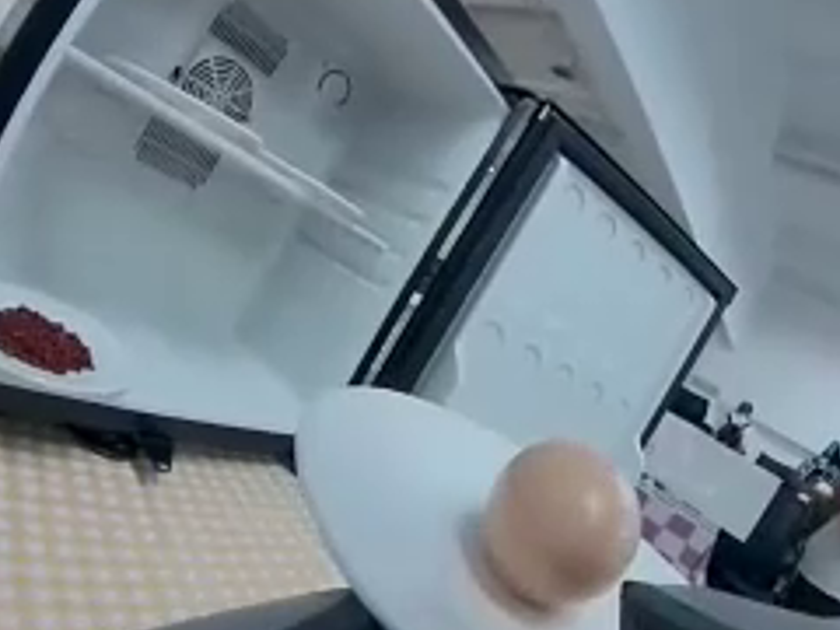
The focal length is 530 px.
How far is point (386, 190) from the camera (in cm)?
58.3
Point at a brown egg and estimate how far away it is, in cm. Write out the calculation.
Pixel: (558, 526)
Edges: (510, 464), (605, 590)
Size in the image = √((605 − 510)² + (590 − 464)²) = 158 px
True size ≈ 3.6 cm
Distance from the camera = focal length × true size ÷ size in the image = 530 × 3.6 ÷ 158 = 12.1 cm
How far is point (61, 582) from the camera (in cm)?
24.0
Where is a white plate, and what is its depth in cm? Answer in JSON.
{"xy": [99, 341], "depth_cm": 38.5}
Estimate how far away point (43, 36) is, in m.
0.223
